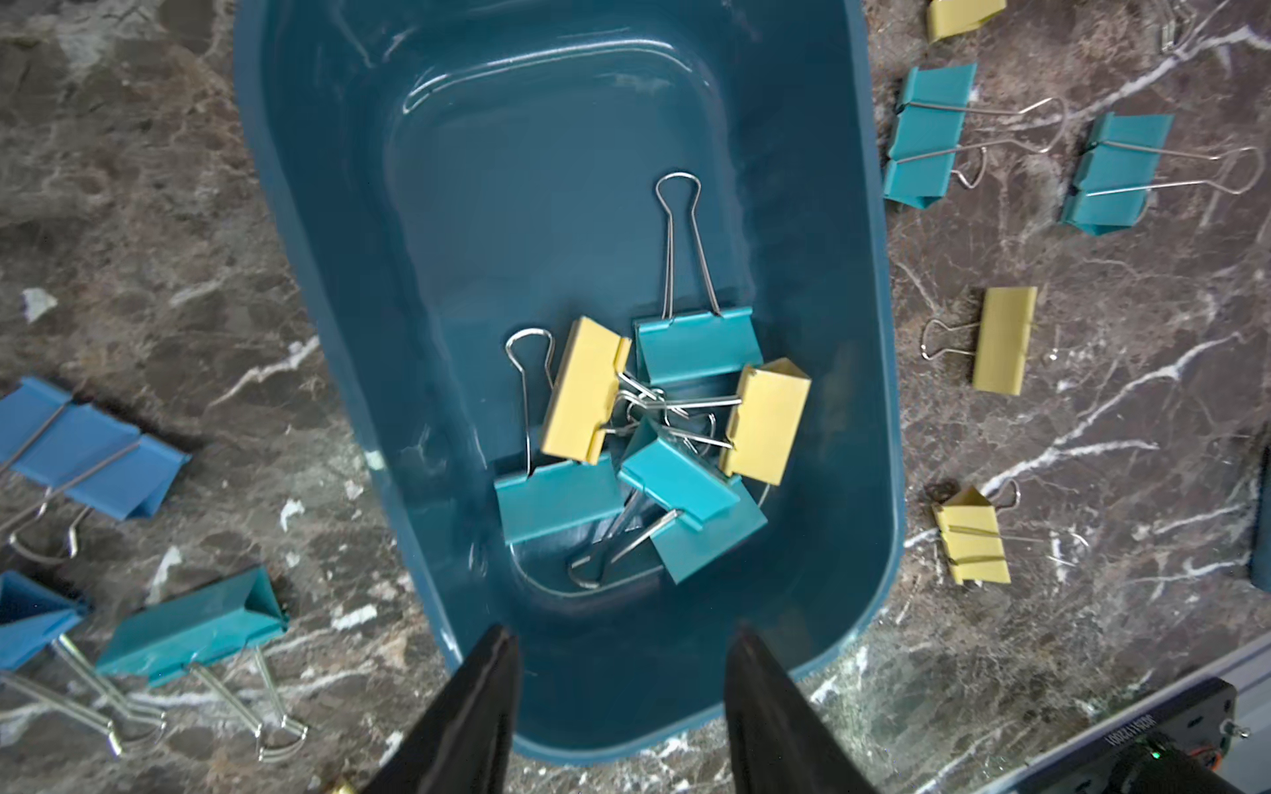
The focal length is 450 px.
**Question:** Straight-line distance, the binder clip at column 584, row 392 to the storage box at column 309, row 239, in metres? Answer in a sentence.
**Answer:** The segment joining the binder clip at column 584, row 392 and the storage box at column 309, row 239 has a length of 0.095 m.

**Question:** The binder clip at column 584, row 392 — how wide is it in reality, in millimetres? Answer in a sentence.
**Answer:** The real-world width of the binder clip at column 584, row 392 is close to 26 mm.

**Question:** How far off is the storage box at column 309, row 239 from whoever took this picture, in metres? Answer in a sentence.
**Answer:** The depth of the storage box at column 309, row 239 is 0.108 m.

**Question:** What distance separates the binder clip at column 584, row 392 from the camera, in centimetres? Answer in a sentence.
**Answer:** The z-distance from the camera to the binder clip at column 584, row 392 is 17.2 cm.

